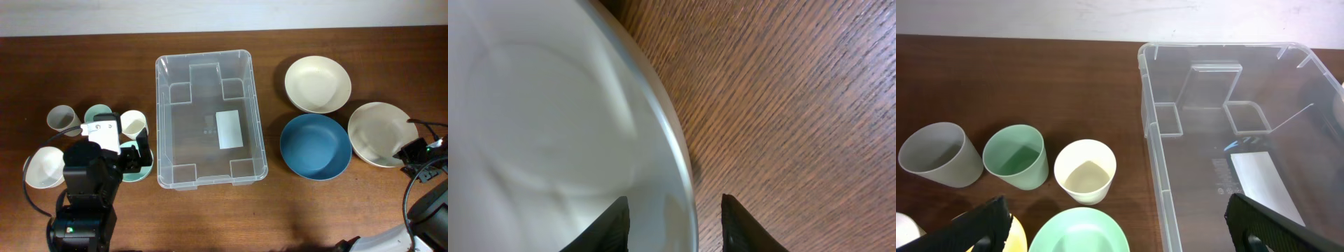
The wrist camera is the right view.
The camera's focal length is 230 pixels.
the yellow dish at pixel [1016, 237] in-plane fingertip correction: left 13 cm; down 19 cm
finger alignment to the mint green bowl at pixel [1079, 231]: left 6 cm; down 20 cm
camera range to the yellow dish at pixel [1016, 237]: 29 cm
